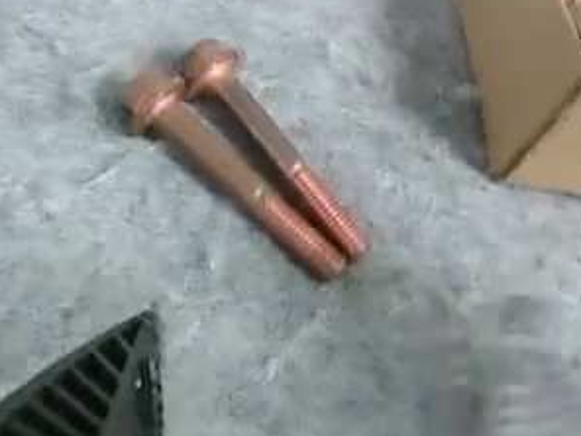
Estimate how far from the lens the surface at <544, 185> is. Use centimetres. I'd estimate 28.0 cm.
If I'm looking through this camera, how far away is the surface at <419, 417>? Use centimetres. Around 22.6 cm.
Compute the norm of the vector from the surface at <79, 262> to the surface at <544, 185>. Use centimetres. About 14.6 cm.
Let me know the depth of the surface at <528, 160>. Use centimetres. Close to 26.8 cm.
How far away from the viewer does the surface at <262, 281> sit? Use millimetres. It's about 233 mm away.
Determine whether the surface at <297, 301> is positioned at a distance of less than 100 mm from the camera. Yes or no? no
